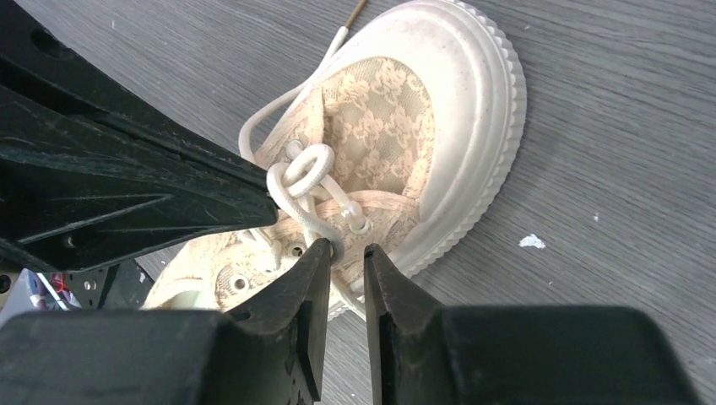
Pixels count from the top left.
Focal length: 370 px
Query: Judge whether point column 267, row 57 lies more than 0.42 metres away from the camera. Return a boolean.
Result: False
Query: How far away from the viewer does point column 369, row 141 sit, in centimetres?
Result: Looks like 16.3 centimetres.
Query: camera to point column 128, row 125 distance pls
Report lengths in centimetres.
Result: Roughly 10.7 centimetres.
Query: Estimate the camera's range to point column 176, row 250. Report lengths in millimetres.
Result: I'd say 289 millimetres.
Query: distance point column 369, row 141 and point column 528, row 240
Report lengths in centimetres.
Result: Around 8.5 centimetres, point to point.
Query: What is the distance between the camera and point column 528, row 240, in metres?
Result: Looks like 0.165 metres.
